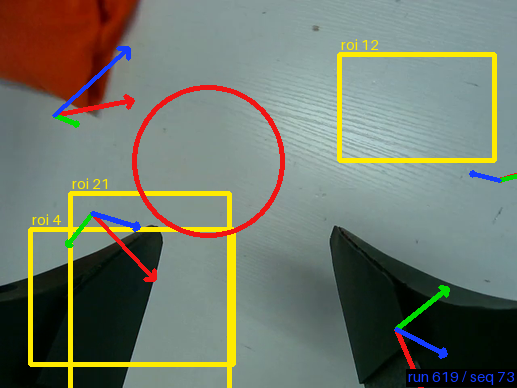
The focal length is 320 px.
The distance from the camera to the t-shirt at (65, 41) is 0.35 m.
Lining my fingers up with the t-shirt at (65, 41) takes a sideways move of 0.21 m left.
